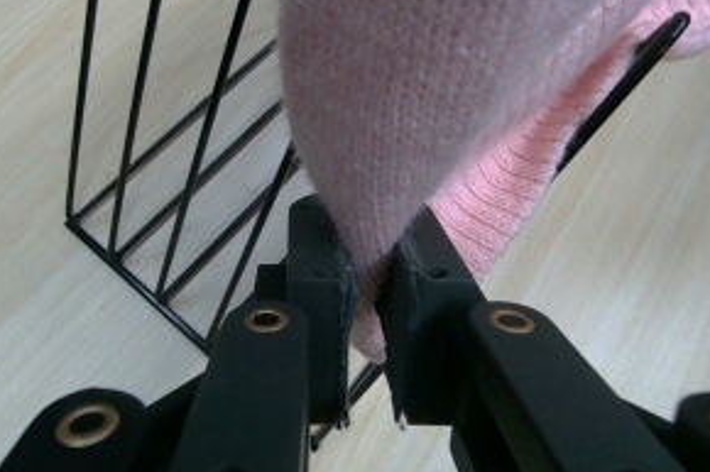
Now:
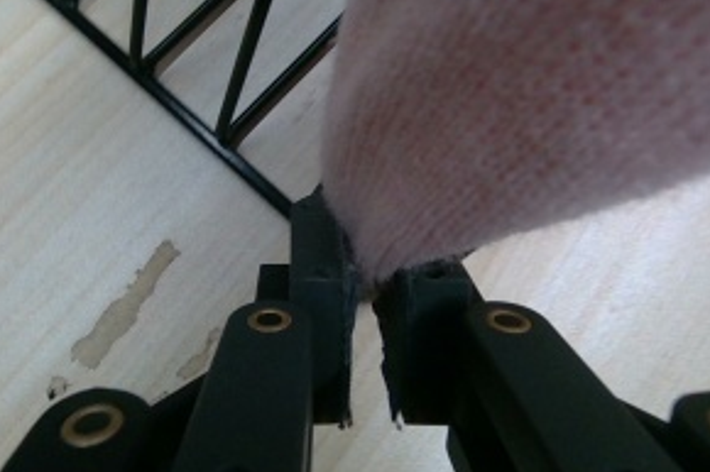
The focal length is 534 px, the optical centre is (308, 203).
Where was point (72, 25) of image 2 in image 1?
[116, 273]
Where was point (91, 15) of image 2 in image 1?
[129, 266]
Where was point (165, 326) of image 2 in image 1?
hidden
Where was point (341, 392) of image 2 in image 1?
on the gripper
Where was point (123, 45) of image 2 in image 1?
[151, 282]
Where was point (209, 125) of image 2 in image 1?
[201, 334]
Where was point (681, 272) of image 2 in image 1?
hidden
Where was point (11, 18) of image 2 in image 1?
[79, 268]
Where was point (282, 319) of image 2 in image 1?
on the gripper
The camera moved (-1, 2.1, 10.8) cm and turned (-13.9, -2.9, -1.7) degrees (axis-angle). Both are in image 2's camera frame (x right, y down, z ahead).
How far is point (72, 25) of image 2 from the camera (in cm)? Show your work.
Match in image 1: (116, 273)
Lens distortion: small
Without the rotation = (116, 273) rotated by (13.9, 2.9, 1.7) degrees = (146, 137)
Disparity in y = 137 - 25 = 112 px
Pixels from centre = 137 - 203 = -66 px
Depth = (focal length * move down - pixels from centre * move ahead) / disparity = (534 * 2.1 - (-66) * 10.8) / 112 = (1121.4 - (-712.8)) / 112 = 1834.2 / 112 = 16.4 cm
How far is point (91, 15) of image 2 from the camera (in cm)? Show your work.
Match in image 1: (129, 266)
Lens distortion: small
Without the rotation = (129, 266) rotated by (13.9, 2.9, 1.7) degrees = (159, 131)
Disparity in y = 131 - 15 = 116 px
Pixels from centre = 131 - 203 = -72 px
Depth = (focal length * move down - pixels from centre * move ahead) / disparity = (534 * 2.1 - (-72) * 10.8) / 116 = (1121.4 - (-777.6)) / 116 = 1899 / 116 = 16.4 cm
